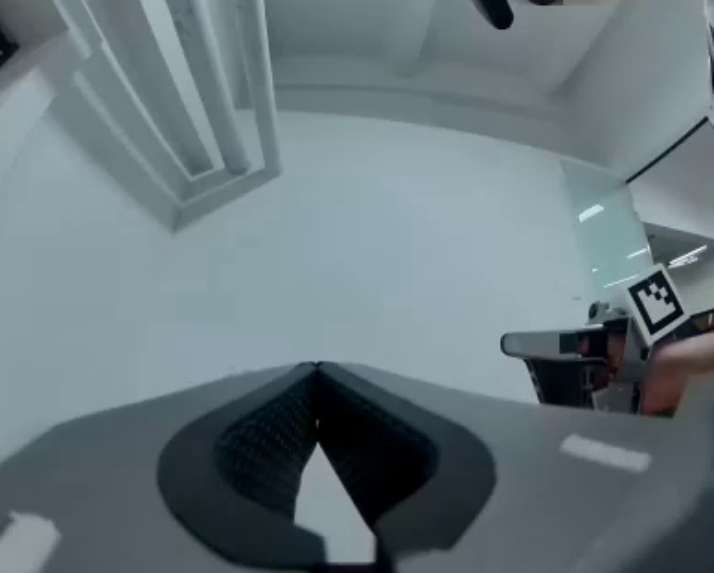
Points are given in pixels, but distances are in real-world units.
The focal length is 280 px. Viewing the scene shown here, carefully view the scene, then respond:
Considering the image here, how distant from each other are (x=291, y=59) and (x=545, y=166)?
2.292 m

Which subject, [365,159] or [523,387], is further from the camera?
[365,159]

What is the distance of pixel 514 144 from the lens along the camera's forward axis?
1.809m

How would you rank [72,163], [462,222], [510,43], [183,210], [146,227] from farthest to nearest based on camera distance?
[510,43] > [462,222] > [183,210] > [146,227] > [72,163]

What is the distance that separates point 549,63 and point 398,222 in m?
2.534

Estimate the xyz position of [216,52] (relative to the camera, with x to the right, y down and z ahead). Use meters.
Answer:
(-0.489, -0.818, 0.683)

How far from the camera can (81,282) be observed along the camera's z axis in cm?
67.8

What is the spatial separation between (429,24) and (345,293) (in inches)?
92.73

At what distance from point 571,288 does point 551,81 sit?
233.1 centimetres

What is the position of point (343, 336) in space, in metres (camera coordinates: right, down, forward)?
(-0.062, 0.231, 1.296)

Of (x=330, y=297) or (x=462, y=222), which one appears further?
(x=462, y=222)

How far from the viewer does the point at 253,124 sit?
1.497 metres

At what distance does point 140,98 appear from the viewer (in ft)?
2.446

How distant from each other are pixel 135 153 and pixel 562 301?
231.5 cm

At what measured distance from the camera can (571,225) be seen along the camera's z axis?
168.2 centimetres

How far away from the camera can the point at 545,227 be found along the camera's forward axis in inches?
64.26

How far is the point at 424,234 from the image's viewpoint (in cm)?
147.1

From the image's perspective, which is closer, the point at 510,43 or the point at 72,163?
the point at 72,163

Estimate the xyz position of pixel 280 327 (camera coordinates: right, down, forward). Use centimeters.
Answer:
(-35.0, 19.5, 127.0)

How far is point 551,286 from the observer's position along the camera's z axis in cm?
152.8

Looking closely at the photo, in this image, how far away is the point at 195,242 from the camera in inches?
50.65

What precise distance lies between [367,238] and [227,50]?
1447 mm

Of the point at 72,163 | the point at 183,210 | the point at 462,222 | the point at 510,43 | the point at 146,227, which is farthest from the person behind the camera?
the point at 510,43
